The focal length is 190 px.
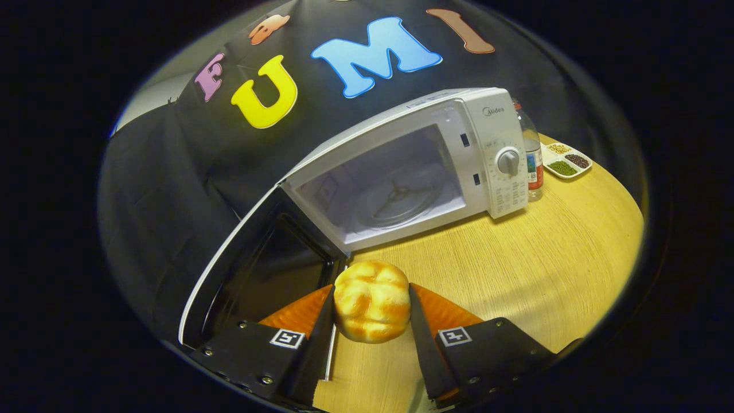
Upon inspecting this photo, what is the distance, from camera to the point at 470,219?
1.046 feet

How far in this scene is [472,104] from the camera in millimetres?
165

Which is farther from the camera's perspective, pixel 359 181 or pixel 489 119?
pixel 359 181

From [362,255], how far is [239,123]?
791 mm

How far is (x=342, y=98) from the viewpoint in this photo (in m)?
0.51

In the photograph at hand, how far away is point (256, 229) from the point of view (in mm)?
221

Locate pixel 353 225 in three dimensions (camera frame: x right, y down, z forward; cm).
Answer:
(-4.2, 2.9, 42.8)

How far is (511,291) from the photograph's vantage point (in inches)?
7.25

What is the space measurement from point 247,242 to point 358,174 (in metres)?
0.42

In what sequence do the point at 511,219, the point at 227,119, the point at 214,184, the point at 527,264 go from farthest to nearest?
the point at 214,184, the point at 227,119, the point at 511,219, the point at 527,264

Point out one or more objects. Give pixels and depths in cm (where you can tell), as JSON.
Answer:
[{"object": "glass turntable", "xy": [395, 201]}, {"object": "wooden table", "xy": [534, 257]}, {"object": "plastic bottle", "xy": [534, 158]}, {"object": "white microwave", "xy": [487, 123], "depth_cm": 17.8}, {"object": "dial", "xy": [508, 161], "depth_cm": 20.4}, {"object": "golden bread bun", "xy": [371, 300], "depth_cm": 11.1}]

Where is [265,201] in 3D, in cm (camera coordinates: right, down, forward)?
(-16.1, -2.1, 25.2)

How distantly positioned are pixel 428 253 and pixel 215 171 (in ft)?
3.36

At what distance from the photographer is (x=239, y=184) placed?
73.9 centimetres

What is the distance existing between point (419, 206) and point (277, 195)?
26.9cm

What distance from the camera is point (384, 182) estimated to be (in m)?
0.53

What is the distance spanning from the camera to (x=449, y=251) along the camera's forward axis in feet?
0.97

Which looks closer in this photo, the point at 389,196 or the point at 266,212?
the point at 266,212
